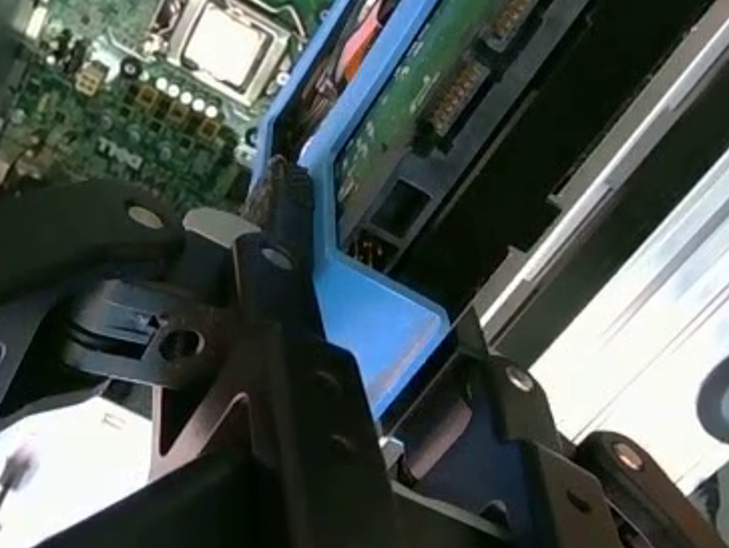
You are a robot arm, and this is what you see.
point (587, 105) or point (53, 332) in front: point (53, 332)
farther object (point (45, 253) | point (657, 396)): point (657, 396)
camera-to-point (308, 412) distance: 8.4 cm
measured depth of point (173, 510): 7.2 cm
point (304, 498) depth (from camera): 7.2 cm
